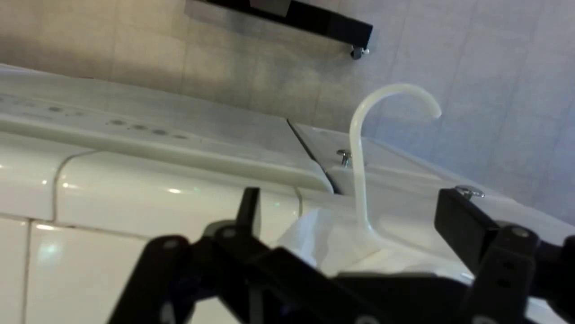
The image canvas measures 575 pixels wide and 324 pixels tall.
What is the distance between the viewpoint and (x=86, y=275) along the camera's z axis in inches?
8.93

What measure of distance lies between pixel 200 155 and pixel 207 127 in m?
0.17

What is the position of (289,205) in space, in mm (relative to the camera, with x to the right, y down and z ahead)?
(0, 30, 230)

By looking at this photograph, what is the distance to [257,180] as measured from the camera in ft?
0.83

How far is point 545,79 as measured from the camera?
119.5cm

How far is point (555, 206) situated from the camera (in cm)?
131.7

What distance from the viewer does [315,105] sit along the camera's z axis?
3.826 feet

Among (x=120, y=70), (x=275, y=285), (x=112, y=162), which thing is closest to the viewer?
(x=275, y=285)

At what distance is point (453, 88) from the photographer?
1.18 m

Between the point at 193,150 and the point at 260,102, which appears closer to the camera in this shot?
the point at 193,150

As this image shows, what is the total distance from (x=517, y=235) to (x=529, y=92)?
1.38 meters

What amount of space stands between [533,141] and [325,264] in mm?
1362

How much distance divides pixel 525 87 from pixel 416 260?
1275mm

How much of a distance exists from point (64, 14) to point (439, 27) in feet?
4.05

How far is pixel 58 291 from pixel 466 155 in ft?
4.33

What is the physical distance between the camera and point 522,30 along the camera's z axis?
3.781 feet

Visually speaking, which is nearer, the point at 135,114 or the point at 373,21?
the point at 135,114

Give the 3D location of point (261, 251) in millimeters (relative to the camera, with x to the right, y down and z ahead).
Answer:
(-8, 27, 100)

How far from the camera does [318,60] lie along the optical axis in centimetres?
113.3

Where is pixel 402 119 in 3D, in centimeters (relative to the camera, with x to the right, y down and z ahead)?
(41.4, -15.5, 119.7)

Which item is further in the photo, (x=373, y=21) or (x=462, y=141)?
(x=462, y=141)

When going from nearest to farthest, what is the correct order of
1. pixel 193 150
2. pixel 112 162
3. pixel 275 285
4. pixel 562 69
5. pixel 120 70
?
1. pixel 275 285
2. pixel 112 162
3. pixel 193 150
4. pixel 120 70
5. pixel 562 69

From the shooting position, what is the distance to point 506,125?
1.23 meters
